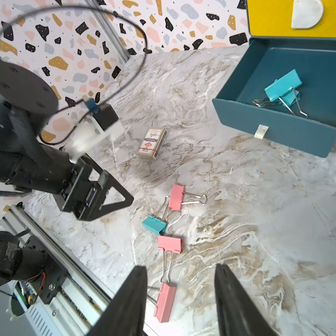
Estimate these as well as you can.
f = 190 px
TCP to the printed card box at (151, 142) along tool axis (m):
0.414
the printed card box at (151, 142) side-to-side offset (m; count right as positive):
-0.085
